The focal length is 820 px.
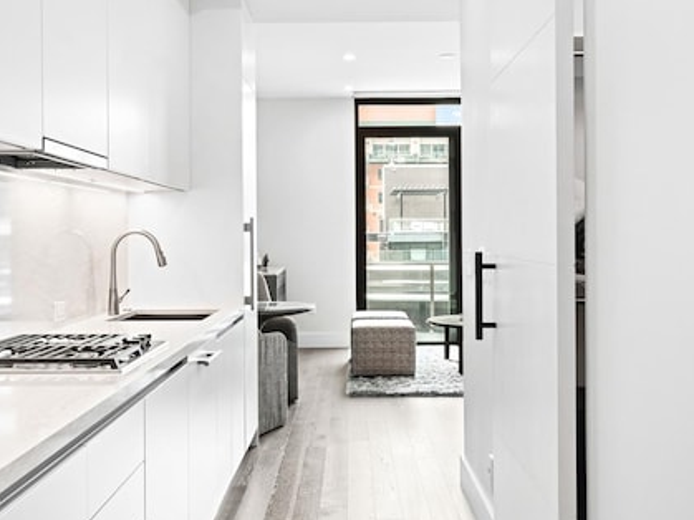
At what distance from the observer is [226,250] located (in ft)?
13.7

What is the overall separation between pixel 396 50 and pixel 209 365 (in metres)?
4.44

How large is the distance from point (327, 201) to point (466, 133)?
17.4 ft

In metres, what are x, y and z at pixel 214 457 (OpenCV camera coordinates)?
(-0.52, 0.78, 3.22)

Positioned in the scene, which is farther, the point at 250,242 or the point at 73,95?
the point at 250,242

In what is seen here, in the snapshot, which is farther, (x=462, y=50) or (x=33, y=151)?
(x=462, y=50)

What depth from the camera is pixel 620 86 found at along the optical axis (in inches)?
61.3

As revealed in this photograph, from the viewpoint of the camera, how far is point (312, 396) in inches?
247

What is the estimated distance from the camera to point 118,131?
2.92 metres

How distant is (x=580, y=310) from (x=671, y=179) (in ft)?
2.30

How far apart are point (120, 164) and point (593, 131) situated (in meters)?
1.79

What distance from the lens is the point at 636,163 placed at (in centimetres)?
148

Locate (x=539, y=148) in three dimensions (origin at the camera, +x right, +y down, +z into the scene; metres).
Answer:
(0.46, -0.27, 1.97)

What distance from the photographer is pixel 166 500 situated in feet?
7.79

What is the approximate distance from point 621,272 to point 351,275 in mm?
7550

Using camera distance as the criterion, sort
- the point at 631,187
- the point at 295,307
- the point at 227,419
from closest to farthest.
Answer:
the point at 631,187, the point at 227,419, the point at 295,307

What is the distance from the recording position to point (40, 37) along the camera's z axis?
2.11 metres

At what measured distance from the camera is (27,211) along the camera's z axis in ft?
9.49

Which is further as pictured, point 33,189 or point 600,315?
point 33,189

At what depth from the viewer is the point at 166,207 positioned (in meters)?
4.18

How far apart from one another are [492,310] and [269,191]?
646 cm

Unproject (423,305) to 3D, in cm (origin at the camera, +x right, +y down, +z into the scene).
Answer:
(85, 51, 912)

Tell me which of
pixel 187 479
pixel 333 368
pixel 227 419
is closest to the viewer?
pixel 187 479
